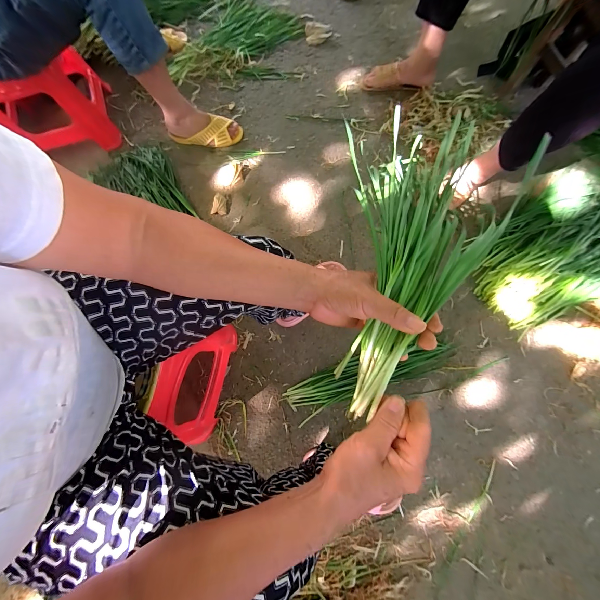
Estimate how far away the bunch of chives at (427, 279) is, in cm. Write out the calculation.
Edges: (396, 104), (384, 392)
Real span: about 30.6 cm
Span in the image = sqrt((396 - 384)^2 + (392 - 104)^2) = 288 px
Focal length: about 260 px
Depth = focal length * real span / span in the image = 260 * 30.6 / 288 = 27.6 cm
